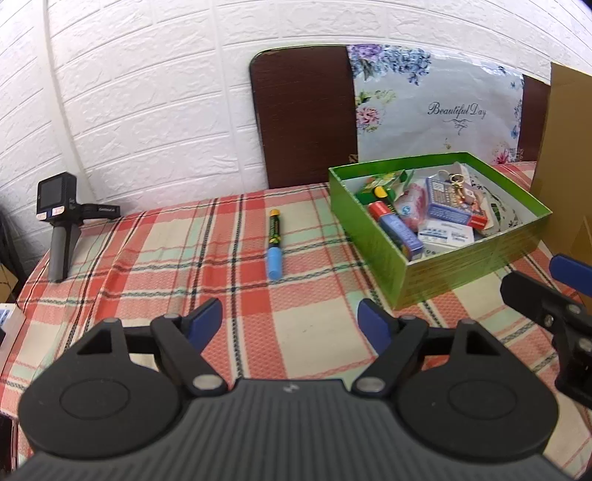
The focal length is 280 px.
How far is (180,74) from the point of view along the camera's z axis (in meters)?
0.372

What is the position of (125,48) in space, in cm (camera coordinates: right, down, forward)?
(-27.3, -31.8, 32.0)

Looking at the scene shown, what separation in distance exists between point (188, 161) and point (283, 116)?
0.186m

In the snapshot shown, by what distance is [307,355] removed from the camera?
234 mm

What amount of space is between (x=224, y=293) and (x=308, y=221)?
16.2 centimetres

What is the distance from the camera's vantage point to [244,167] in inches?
19.29

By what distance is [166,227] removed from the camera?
42.3 cm

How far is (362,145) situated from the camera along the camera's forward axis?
0.467 metres

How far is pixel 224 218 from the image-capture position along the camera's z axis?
0.428 m

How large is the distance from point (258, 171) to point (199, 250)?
20.2cm

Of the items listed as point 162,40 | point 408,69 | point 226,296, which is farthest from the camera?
point 408,69

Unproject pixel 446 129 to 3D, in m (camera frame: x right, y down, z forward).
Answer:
(0.318, -0.221, 0.463)

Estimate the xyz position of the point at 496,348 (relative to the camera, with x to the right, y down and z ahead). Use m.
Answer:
(0.065, 0.034, 0.063)

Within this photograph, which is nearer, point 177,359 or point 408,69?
point 177,359

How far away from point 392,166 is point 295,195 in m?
0.168

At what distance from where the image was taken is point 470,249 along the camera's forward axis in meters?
0.227

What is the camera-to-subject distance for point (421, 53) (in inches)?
14.66

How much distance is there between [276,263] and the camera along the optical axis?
0.313 meters

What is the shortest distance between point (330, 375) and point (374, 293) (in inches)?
4.01

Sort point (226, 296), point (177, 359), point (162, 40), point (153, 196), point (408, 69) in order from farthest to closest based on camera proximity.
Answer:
1. point (153, 196)
2. point (408, 69)
3. point (162, 40)
4. point (226, 296)
5. point (177, 359)

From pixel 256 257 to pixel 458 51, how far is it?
560 mm

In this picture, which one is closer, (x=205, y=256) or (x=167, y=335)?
(x=167, y=335)
